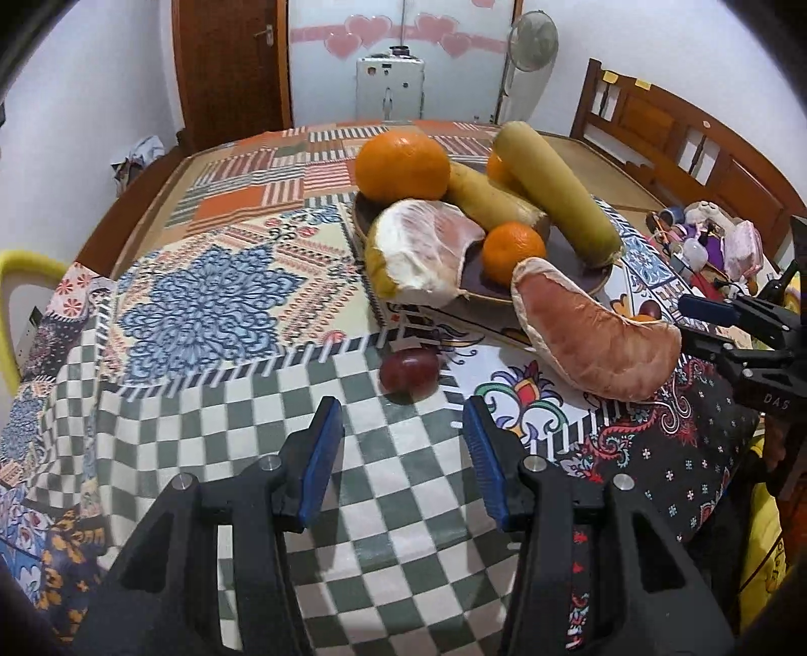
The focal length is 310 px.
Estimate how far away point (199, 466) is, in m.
0.109
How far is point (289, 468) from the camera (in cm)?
7.5
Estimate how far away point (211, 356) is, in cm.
14.9
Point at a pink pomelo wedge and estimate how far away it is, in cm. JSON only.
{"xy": [595, 338], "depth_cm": 12.3}
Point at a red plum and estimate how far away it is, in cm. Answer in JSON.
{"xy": [410, 372], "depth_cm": 13.5}
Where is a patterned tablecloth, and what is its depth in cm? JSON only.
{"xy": [202, 313], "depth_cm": 16.9}
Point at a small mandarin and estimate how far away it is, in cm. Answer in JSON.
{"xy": [512, 253], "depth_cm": 15.3}
